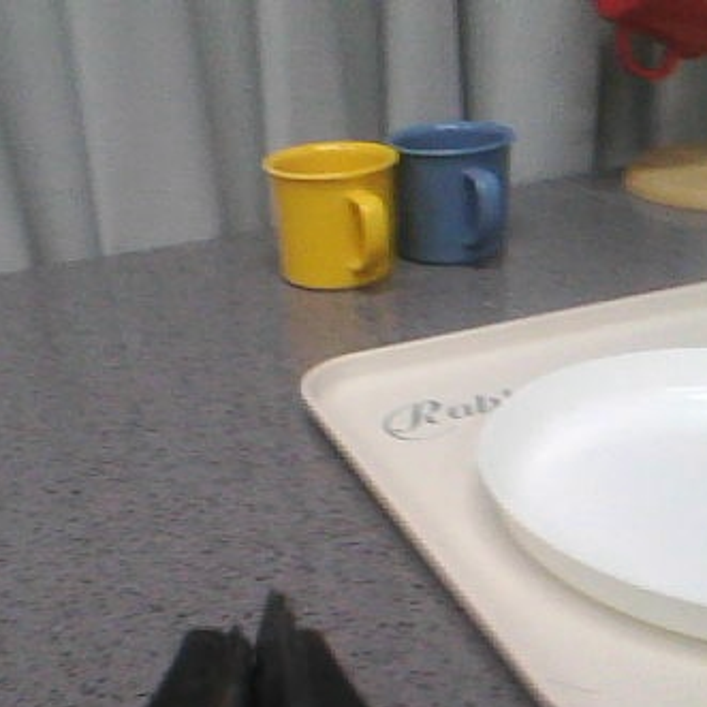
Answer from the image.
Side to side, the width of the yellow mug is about 70 millimetres.
